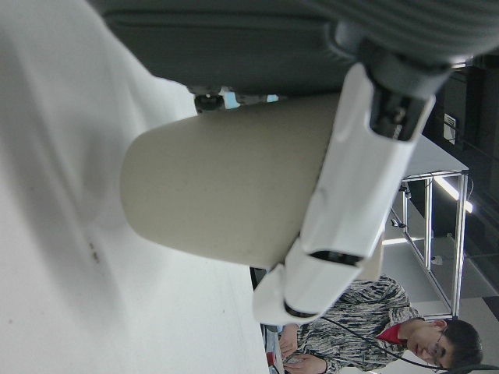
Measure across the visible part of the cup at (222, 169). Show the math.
Actual size ≈ 5.3 cm
Edge pixels: (204, 255), (235, 109)
Size in the image = √((235 − 204)² + (255 − 109)²) = 149 px
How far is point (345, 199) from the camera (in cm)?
8.3
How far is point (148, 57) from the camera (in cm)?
8.8
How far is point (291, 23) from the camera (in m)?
0.070
